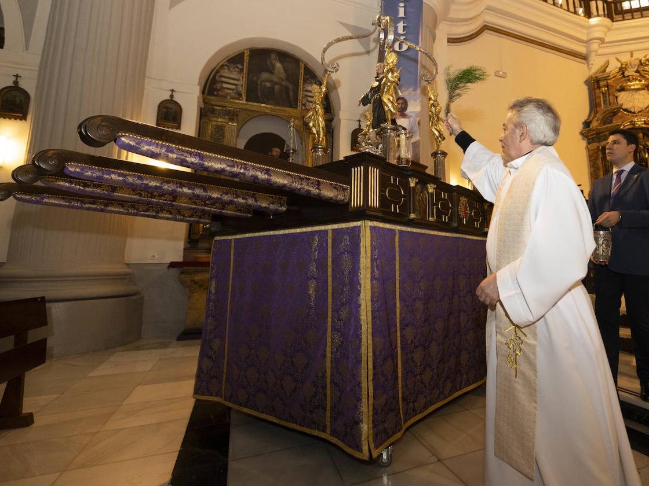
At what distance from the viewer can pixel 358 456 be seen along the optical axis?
149 cm

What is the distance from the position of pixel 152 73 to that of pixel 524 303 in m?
6.38

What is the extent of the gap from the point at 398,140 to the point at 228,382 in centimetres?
203

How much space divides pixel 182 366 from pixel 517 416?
3173mm

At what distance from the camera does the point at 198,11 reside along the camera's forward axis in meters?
5.88

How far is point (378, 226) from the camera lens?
5.57 ft

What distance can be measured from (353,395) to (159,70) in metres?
6.13

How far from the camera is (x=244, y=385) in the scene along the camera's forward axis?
83.3 inches

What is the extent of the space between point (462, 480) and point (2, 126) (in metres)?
7.36

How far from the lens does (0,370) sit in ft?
6.03

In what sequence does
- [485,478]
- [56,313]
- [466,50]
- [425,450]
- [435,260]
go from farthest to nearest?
[466,50], [56,313], [435,260], [425,450], [485,478]

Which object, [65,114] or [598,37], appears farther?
[598,37]

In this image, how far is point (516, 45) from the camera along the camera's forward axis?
28.2 ft

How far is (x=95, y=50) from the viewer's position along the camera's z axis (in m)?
4.24

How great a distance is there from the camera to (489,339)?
1.48 meters

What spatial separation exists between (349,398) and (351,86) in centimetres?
665

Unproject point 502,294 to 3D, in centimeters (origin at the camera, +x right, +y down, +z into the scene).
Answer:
(68, 20, 125)

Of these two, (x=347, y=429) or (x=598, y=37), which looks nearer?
(x=347, y=429)

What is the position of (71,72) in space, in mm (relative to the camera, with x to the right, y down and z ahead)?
(-3178, -2155, 4113)

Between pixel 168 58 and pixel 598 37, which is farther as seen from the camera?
pixel 598 37

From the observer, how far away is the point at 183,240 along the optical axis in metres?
5.37

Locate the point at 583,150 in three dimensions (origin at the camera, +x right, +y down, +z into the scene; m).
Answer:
(7.07, -2.53, 8.90)

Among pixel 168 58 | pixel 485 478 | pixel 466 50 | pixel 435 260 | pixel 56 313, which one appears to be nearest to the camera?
pixel 485 478
